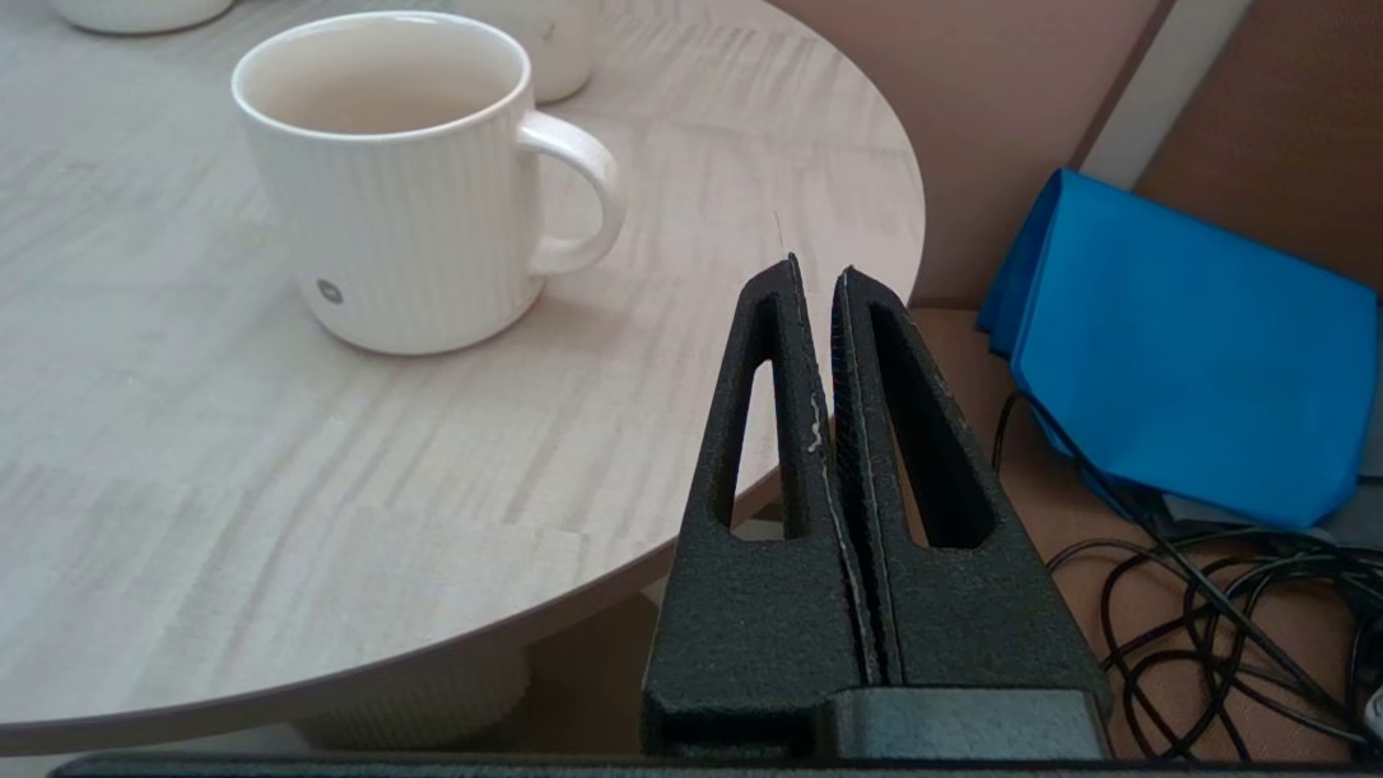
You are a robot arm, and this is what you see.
Could you tell me whether the cup would fit into a gap 50 mm wide?

no

For this image, determine the depth of the cup. Measure in millimeters. No need to be exact.

240 mm

